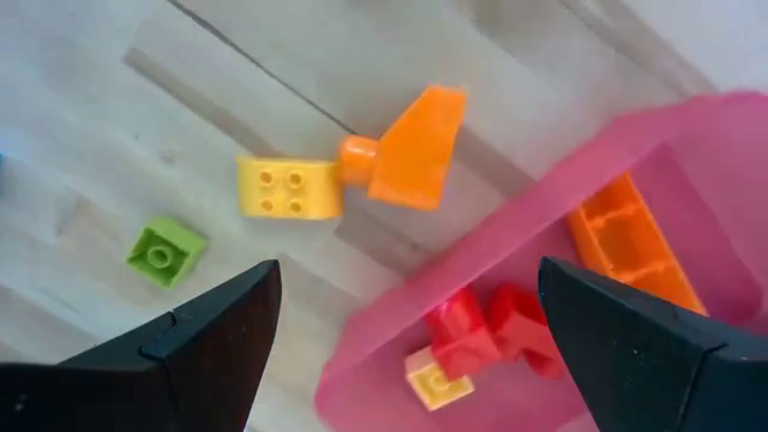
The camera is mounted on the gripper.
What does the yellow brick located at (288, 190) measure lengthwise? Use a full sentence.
A ruler laid along the yellow brick located at (288, 190) would read about 6 cm.
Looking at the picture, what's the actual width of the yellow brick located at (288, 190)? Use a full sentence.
The physical width of the yellow brick located at (288, 190) comes out to 3 cm.
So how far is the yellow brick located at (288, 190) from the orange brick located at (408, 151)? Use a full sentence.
Measured point to point, the yellow brick located at (288, 190) and the orange brick located at (408, 151) are 7 cm apart.
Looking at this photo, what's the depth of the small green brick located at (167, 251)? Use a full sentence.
Seen from the camera, the small green brick located at (167, 251) lies at a depth of 23 cm.
